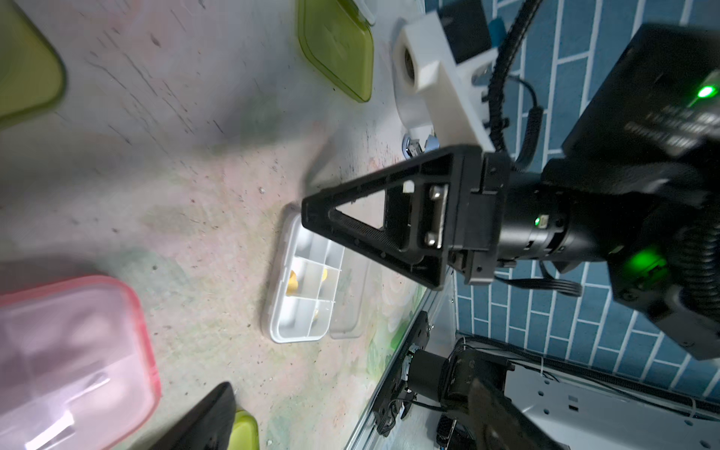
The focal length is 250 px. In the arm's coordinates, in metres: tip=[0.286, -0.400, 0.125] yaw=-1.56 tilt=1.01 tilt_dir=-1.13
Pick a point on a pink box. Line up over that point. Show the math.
Pink box: pixel (70, 351)
Where the gripper would land: (207, 317)
Gap right in the picture ~ -0.059 m
Gap up in the picture ~ 0.012 m (measured in the arm's xy plane; from this camera angle, the point appears below the landing spot)
Picture right, in the arm's axes = (cos(yaw), sin(yaw)) = (cos(-1.56), sin(-1.56)) = (0.011, -1.000)
Picture up, in the arm's axes = (-sin(yaw), cos(yaw)) = (1.000, 0.011)
Move = gap right * picture right + gap up * picture up = -0.059 * (0.011, -1.000) + 0.012 * (1.000, 0.011) = (0.011, 0.059) m
New position = tip + move = (0.286, -0.400) + (0.011, 0.059) = (0.297, -0.341) m
Length of the move = sqrt(0.011**2 + 0.059**2) = 0.060 m
Lined up before the move (within 0.02 m)? 0.060 >= 0.02, so no
